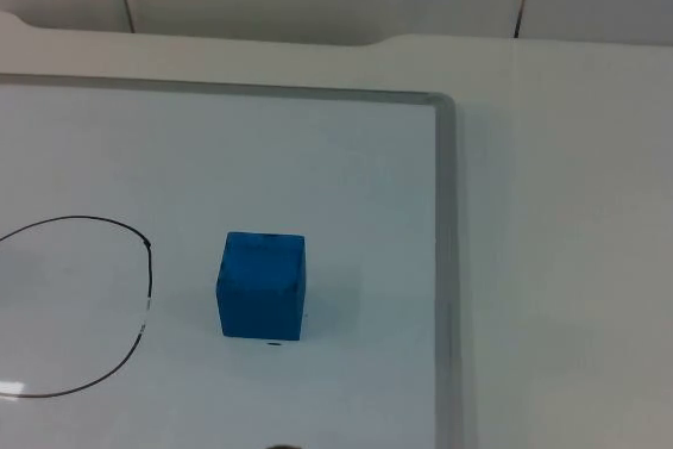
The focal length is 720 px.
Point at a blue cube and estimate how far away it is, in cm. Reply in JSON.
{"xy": [262, 272], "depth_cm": 43.8}
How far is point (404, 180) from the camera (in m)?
0.563
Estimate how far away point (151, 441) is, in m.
0.423
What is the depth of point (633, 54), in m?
0.674
